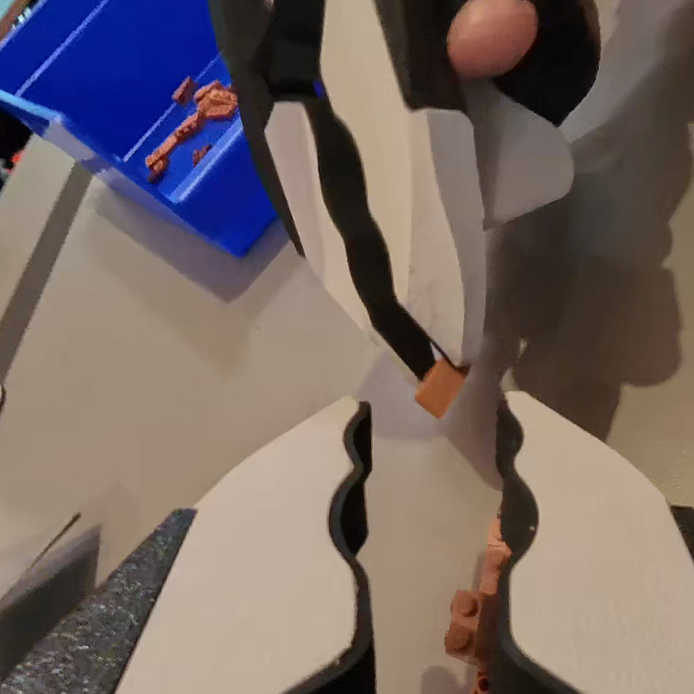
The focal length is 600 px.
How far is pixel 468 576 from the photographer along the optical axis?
17.0 centimetres

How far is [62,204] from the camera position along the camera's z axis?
23.95 inches

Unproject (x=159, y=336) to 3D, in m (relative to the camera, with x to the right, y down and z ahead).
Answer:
(-0.101, 0.000, 0.370)

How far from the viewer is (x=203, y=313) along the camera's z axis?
1.170 feet

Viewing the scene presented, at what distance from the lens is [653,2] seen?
0.28 m

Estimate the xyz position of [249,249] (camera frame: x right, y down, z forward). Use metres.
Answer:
(-0.049, -0.048, 0.367)

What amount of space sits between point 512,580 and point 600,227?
181 mm

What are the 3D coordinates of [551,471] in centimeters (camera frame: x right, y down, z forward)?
(3.5, 2.2, 9.5)

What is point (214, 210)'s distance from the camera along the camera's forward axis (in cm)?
33.3

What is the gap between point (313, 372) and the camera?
27.1 centimetres

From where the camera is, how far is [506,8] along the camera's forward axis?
135 millimetres

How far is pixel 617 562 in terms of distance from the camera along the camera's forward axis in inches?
2.94

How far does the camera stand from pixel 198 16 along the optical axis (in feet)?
1.88
